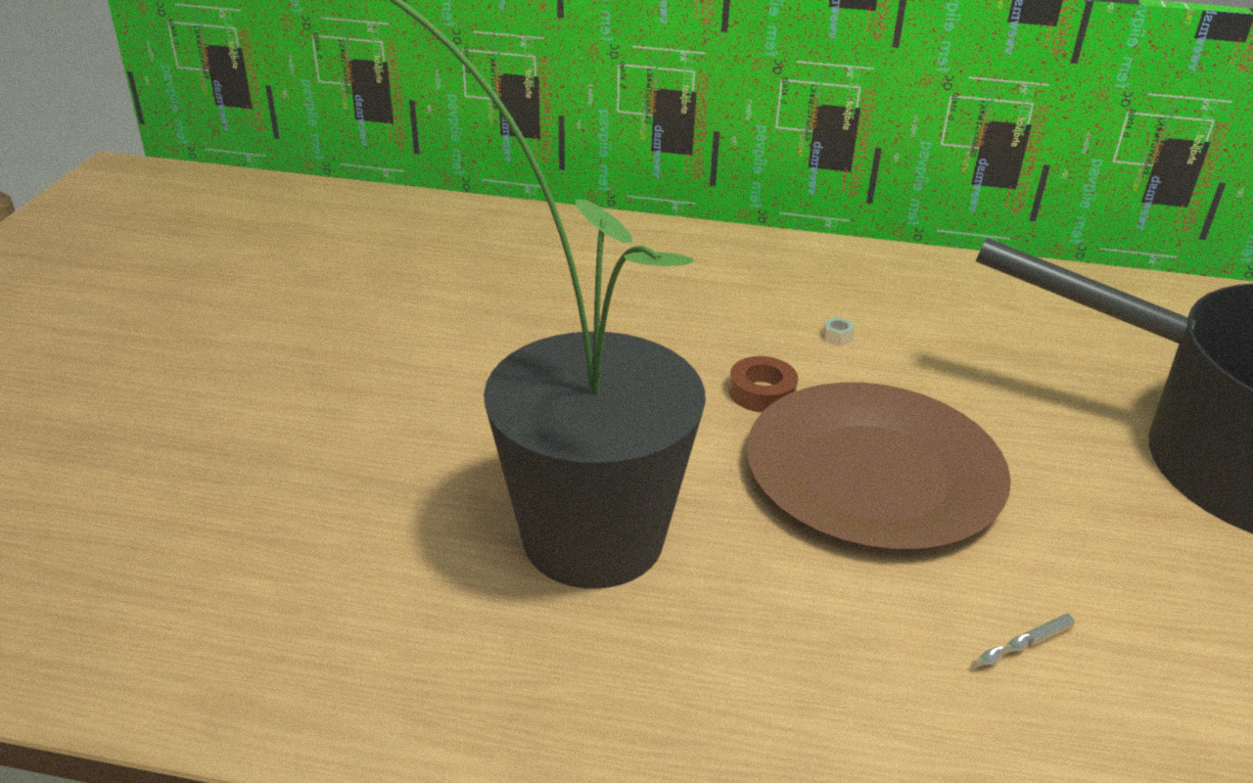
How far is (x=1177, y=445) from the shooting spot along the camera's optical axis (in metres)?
0.89

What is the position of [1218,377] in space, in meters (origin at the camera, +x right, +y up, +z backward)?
(0.437, 0.010, -0.837)

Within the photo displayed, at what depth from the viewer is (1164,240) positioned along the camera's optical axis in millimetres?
1272

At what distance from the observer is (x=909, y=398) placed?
0.96 metres

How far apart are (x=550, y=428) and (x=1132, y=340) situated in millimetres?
637

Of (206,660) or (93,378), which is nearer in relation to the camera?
(206,660)

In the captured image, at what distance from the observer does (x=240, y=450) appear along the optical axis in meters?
0.91

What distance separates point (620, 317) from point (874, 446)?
0.29m

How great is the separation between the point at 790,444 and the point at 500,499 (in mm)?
238

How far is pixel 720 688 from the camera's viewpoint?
73.0cm

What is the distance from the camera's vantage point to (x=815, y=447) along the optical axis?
0.93 metres

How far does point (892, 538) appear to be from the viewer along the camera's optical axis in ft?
2.71

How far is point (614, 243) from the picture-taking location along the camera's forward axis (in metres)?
1.20

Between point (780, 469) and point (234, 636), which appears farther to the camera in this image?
point (780, 469)

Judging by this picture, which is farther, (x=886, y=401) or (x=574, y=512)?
(x=886, y=401)

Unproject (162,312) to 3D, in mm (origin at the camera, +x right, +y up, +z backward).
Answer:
(-438, 75, -1073)

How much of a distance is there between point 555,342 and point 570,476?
13.1 centimetres
